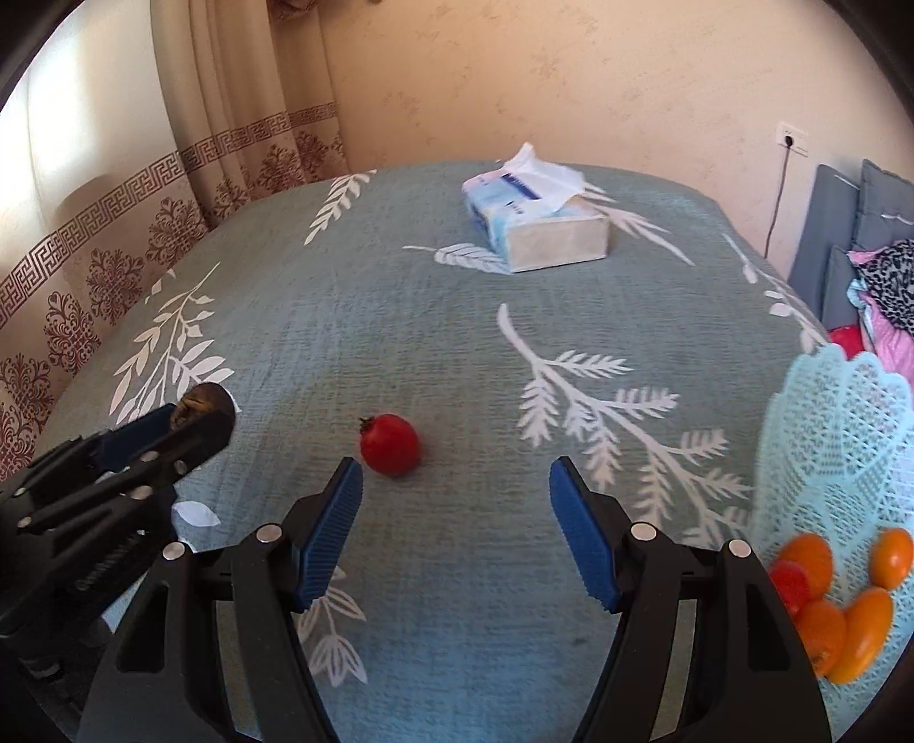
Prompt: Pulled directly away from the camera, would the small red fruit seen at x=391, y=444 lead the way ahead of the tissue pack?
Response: no

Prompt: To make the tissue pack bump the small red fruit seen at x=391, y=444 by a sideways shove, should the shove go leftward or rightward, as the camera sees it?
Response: leftward

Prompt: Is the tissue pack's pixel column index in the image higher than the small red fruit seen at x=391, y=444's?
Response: yes

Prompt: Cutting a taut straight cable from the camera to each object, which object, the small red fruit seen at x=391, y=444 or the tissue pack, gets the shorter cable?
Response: the small red fruit

